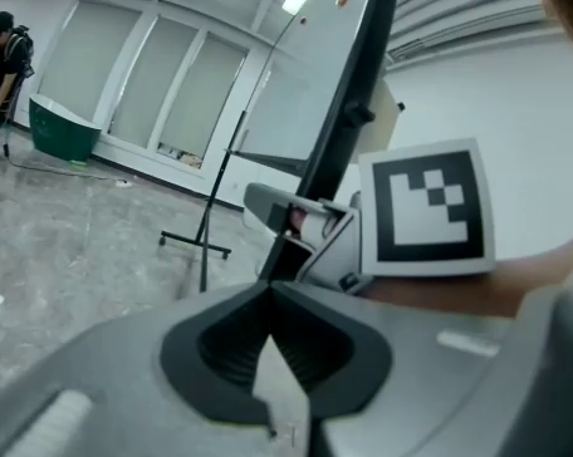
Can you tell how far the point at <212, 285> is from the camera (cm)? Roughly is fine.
110
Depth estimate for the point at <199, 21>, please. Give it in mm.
1561
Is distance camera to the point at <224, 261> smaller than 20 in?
no
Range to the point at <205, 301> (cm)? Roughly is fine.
8
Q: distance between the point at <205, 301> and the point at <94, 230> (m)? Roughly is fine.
1.45
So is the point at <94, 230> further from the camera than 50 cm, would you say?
yes
